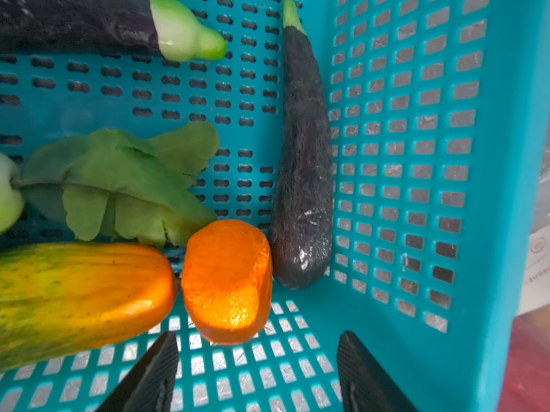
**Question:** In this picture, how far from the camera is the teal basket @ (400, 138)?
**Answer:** That's 134 millimetres.

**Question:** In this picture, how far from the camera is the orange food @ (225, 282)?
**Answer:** That's 114 millimetres.

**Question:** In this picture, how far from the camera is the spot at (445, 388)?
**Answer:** That's 121 millimetres.

